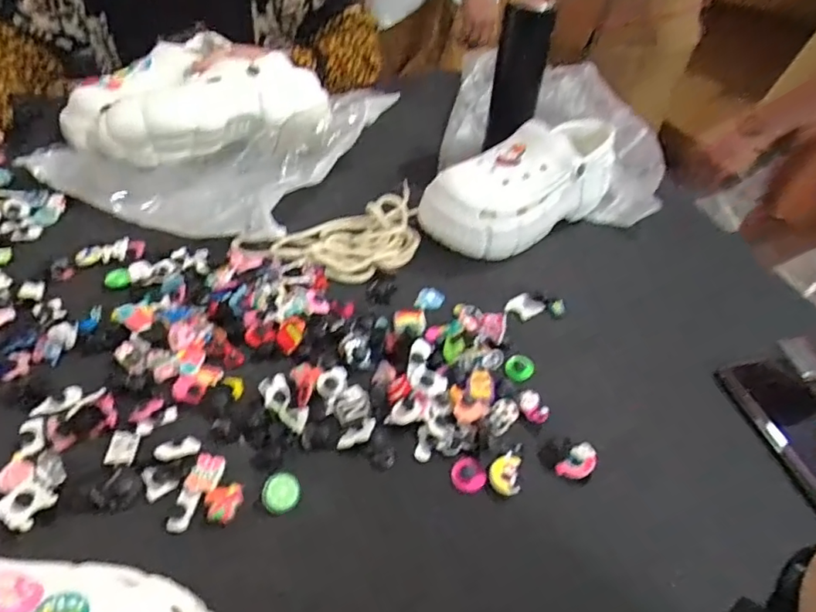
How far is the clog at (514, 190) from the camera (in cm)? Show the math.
Opposite edges: (427, 234), (613, 127)
Real span ≈ 24.3 cm
Span in the image = √((613 − 427)² + (234 − 127)²) = 215 px
Focal length ≈ 560 px
Depth = focal length × real span ÷ span in the image = 560 × 24.3 ÷ 215 = 63.3 cm
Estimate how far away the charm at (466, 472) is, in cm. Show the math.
Opposite edges: (468, 456), (468, 494)
Real span ≈ 2.9 cm
Span in the image = 494 − 456 = 38 px
Depth = focal length × real span ÷ span in the image = 560 × 2.9 ÷ 38 = 42.7 cm
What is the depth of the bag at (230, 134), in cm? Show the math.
Opposite edges: (18, 163), (397, 95)
Real span ≈ 47.4 cm
Span in the image = √((397 − 18)² + (163 − 95)²) = 385 px
Depth = focal length × real span ÷ span in the image = 560 × 47.4 ÷ 385 = 68.9 cm
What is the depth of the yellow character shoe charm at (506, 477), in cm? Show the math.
Opposite edges: (508, 451), (508, 497)
Real span ≈ 3.4 cm
Span in the image = 497 − 451 = 46 px
Depth = focal length × real span ÷ span in the image = 560 × 3.4 ÷ 46 = 41.4 cm
